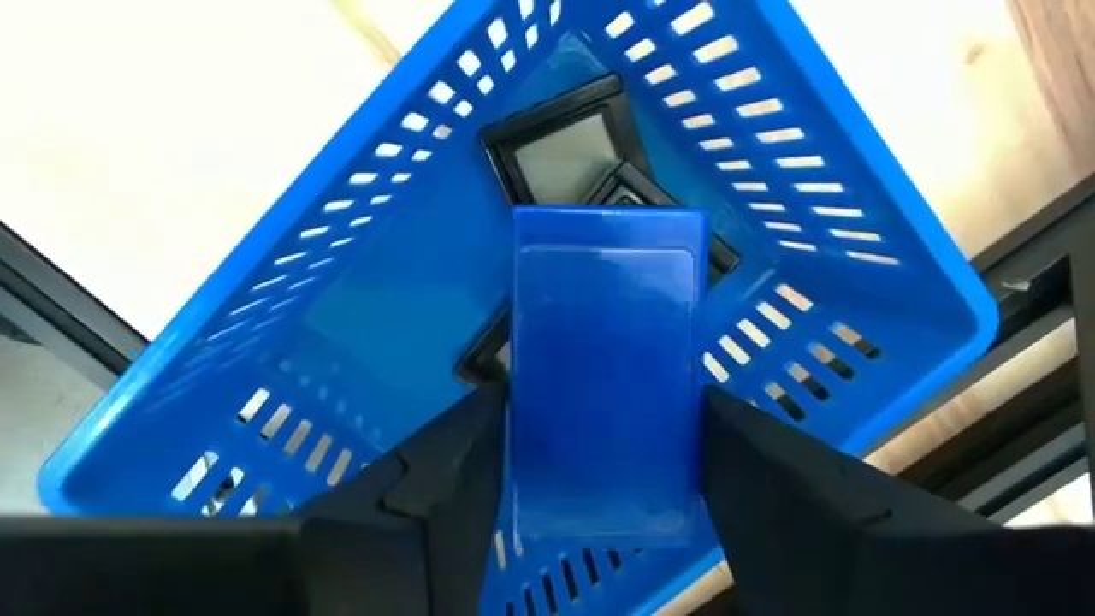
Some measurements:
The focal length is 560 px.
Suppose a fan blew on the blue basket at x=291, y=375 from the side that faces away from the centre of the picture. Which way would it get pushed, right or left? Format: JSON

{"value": "right"}

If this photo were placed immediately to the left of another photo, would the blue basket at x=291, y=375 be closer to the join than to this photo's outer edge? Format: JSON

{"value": "no"}

